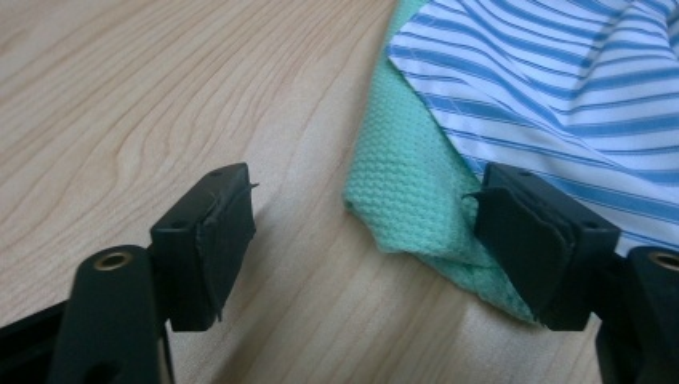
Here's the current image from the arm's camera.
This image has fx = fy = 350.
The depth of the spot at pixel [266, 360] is 9.0cm.
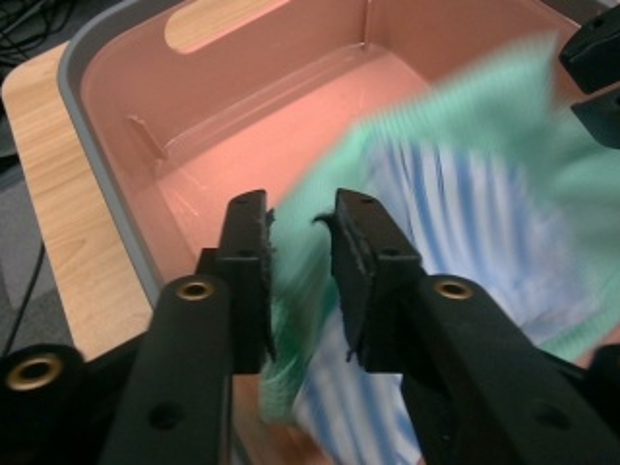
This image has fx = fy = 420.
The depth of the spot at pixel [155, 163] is 25.2cm.
